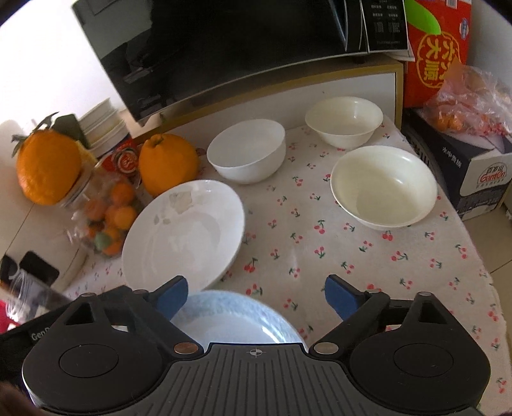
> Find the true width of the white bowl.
Approx. 10.8 centimeters
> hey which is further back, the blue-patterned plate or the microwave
The microwave
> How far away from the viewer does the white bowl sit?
Approx. 35.0 centimeters
